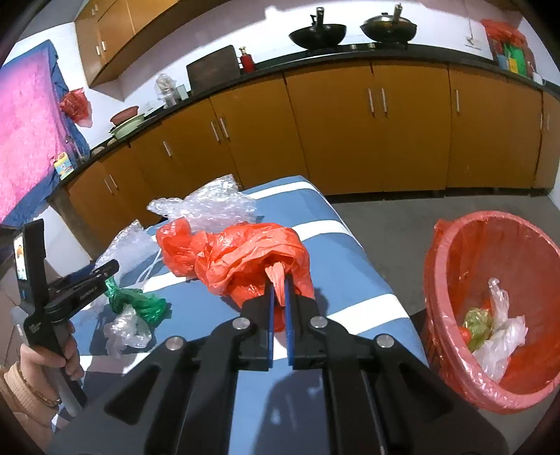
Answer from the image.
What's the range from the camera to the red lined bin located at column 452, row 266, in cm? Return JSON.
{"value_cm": 21.3}
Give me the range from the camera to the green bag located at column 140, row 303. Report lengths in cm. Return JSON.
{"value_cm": 21.8}
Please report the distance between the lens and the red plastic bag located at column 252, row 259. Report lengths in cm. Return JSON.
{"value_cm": 12.1}
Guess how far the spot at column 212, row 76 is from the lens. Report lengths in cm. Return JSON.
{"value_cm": 121.4}
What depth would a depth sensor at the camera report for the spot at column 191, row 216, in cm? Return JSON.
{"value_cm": 26.5}
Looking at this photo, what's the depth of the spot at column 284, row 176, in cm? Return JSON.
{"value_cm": 109.9}
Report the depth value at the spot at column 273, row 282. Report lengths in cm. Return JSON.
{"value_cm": 11.4}
